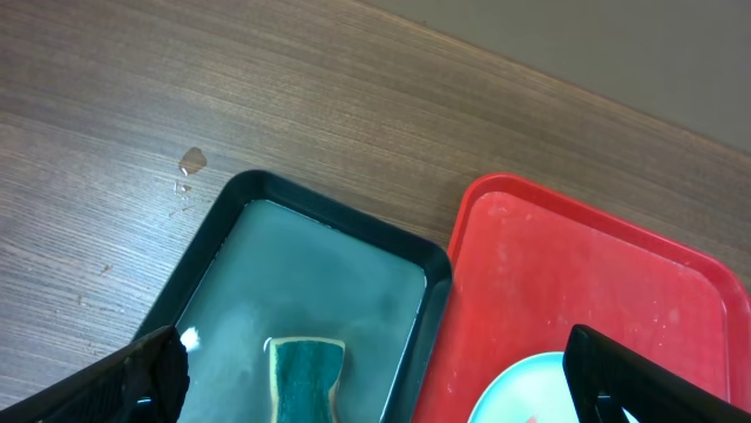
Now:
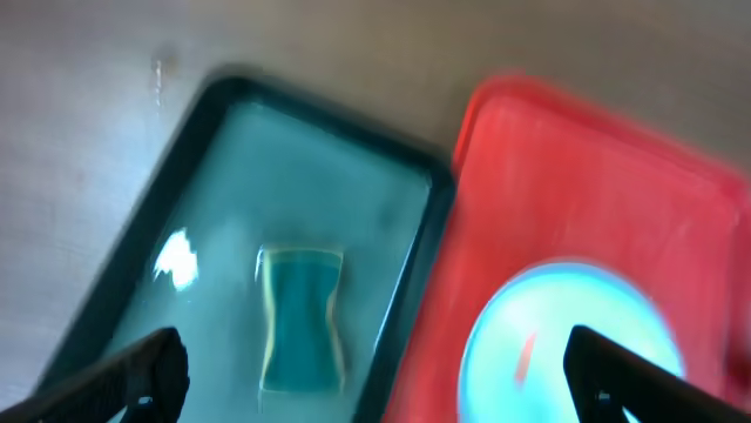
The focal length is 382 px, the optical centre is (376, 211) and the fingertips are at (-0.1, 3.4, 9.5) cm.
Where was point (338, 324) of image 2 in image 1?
[339, 417]
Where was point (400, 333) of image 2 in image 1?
[400, 421]
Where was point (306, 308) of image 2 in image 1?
[308, 399]
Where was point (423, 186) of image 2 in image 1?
[421, 277]
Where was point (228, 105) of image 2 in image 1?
[245, 202]
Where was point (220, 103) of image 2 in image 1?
[239, 200]
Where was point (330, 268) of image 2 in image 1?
[332, 358]
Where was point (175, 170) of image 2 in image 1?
[195, 263]
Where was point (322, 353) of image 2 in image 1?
out of view
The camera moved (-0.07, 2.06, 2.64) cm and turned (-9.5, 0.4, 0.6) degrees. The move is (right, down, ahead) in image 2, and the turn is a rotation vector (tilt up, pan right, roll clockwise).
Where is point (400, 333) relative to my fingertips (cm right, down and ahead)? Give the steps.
Match in image 1: (400, 421)
Lens distortion: small, but the point shifts too little to triangulate reliably
Depth by eye ≈ 26.7 cm
Right of the camera = (x - centre x) * depth / focal length = (400 - 376) * 26.7 / 382 = 1.7 cm
Down from the camera = (y - centre y) * depth / focal length = (333 - 211) * 26.7 / 382 = 8.5 cm
From the fingertips = (right, down, depth) - fingertips = (1.7, 8.5, 26.7) - (-0.1, 3.4, 9.5) = (1.8, 5.1, 17.2) cm
Between the fingers? no
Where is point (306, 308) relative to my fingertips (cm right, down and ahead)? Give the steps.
Match in image 1: (308, 399)
Lens distortion: small
Corrected for the turn = (308, 399) rotated by (9.5, -0.4, -0.6) degrees = (311, 326)
Disparity in y = 326 - 308 = 18 px
Pixels from centre = 326 - 211 = 115 px
Depth = (focal length * move down - pixels from centre * move ahead) / disparity = (382 * 2.06 - 115 * 2.64) / 18 = (786.92 - 303.6) / 18 = 483.32 / 18 = 26.9 cm
Right of the camera = (x - centre x) * depth / focal length = (306 - 376) * 26.9 / 382 = -4.9 cm
Down from the camera = (y - centre y) * depth / focal length = (308 - 211) * 26.9 / 382 = 6.8 cm
From the fingertips = (right, down, depth) - fingertips = (-4.9, 6.8, 26.9) - (-0.1, 3.4, 9.5) = (-4.8, 3.4, 17.4) cm
Between the fingers? no
